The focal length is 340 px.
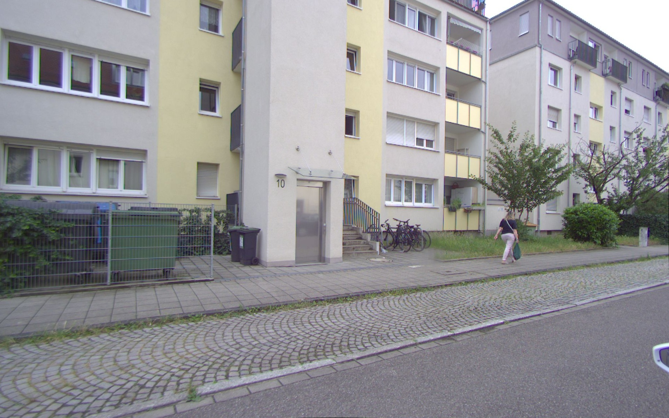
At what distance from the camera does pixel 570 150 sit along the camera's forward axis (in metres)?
24.8

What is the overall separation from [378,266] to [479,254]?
4.58 metres

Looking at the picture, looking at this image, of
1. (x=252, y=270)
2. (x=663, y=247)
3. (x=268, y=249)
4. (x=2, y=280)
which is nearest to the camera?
(x=2, y=280)

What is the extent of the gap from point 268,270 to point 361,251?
148 inches

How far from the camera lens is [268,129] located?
8.77m

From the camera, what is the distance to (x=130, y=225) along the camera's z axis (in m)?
6.48

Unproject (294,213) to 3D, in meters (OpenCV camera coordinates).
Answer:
(-1.18, 0.05, 9.48)

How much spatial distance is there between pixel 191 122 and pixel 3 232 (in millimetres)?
6941

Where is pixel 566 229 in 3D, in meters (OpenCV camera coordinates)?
(11.47, 0.83, 17.15)

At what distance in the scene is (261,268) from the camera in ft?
28.1

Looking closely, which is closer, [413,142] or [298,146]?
[298,146]

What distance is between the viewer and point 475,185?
1960cm

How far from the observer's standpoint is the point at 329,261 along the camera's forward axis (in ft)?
32.0

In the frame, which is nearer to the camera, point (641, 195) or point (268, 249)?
point (268, 249)

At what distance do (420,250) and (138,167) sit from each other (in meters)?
9.85

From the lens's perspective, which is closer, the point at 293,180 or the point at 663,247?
the point at 293,180

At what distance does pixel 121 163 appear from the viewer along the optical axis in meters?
10.9

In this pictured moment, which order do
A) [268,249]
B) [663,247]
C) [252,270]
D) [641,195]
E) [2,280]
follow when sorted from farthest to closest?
[641,195], [663,247], [268,249], [252,270], [2,280]

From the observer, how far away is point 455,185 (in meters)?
20.4

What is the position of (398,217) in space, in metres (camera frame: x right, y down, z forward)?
(2.92, 0.29, 16.40)

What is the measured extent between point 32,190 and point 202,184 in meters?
4.49

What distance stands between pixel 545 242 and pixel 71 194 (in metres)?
17.8

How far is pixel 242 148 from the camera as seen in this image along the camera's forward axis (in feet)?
34.5
